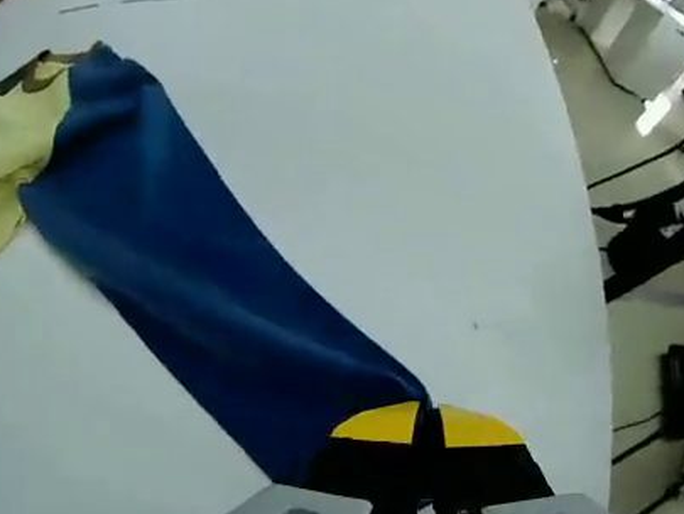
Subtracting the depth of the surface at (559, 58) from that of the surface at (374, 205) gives -1576 millimeters.
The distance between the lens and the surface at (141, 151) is 180 millimeters.
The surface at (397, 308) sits 163 millimeters from the camera.
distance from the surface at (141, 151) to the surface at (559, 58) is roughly 2521 millimeters
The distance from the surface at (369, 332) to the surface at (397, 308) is 18 millimeters.
